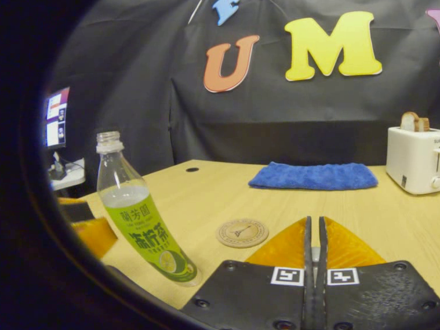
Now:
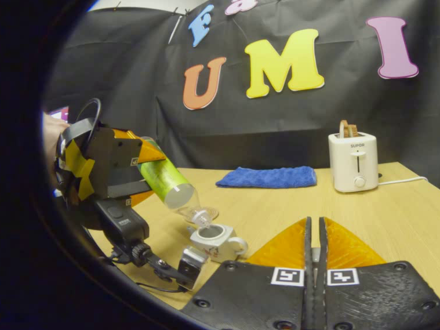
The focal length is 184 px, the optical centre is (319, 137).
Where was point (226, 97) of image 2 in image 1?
[259, 79]
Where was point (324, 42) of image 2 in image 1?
[380, 26]
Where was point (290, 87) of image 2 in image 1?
[342, 71]
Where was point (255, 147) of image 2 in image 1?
[294, 138]
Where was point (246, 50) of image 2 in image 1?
[286, 27]
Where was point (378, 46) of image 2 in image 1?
[438, 37]
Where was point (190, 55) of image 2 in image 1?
[214, 34]
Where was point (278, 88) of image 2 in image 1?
[326, 71]
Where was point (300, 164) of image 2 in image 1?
[347, 160]
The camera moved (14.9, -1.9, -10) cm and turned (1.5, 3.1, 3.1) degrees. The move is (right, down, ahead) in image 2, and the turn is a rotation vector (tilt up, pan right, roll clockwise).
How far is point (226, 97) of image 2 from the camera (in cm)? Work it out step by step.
Same point in image 1: (259, 79)
Lens distortion: too large to triangulate
Depth by eye ≈ 77.4 cm
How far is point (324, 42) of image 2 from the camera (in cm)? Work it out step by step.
Same point in image 1: (380, 26)
Lens distortion: too large to triangulate
Depth by eye ≈ 65.9 cm
